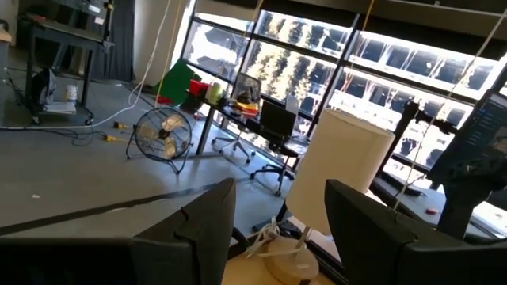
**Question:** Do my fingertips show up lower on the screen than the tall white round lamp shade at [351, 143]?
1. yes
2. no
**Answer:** 1. yes

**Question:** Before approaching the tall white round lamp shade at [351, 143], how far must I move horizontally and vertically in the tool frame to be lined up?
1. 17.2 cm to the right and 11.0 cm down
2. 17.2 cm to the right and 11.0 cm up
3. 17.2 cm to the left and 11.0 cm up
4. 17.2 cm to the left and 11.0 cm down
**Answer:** 1. 17.2 cm to the right and 11.0 cm down

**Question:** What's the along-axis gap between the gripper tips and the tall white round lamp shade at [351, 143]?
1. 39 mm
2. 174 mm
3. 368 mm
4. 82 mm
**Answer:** 3. 368 mm

